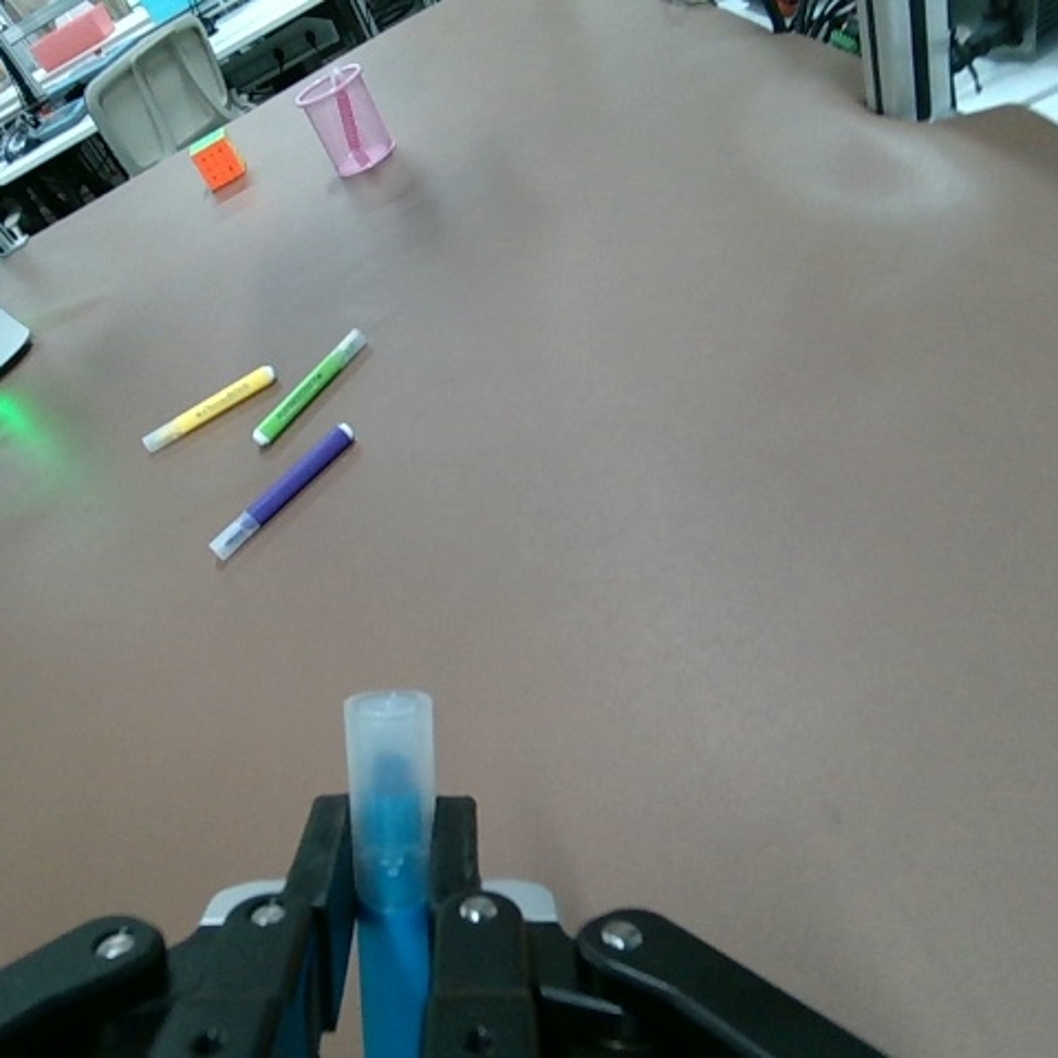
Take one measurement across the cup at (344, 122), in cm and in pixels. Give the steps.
Real size ≈ 7.5 cm
Endpoints: (320, 137), (373, 106)
Apparent size = √((373 − 320)² + (137 − 106)²) = 61 px
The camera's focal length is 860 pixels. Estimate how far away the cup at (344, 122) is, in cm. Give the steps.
Distance from the camera = focal length × real size ÷ apparent size = 860 × 7.5 ÷ 61 = 105.7 cm
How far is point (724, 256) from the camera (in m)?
0.590
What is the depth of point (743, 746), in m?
0.343
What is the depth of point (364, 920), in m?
0.146
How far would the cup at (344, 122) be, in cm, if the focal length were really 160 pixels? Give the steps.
Distance from the camera = focal length × real size ÷ apparent size = 160 × 7.5 ÷ 61 = 19.7 cm
